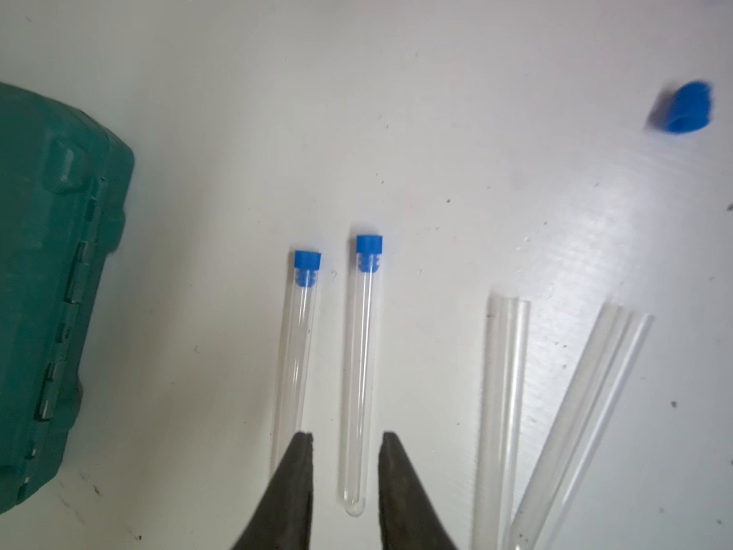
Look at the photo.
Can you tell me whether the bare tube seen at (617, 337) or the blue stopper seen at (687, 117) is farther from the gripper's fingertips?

The blue stopper.

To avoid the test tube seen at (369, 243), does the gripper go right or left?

Left.

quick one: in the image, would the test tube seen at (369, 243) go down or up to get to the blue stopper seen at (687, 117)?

Up.

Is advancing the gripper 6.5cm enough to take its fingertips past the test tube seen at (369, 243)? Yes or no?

No.

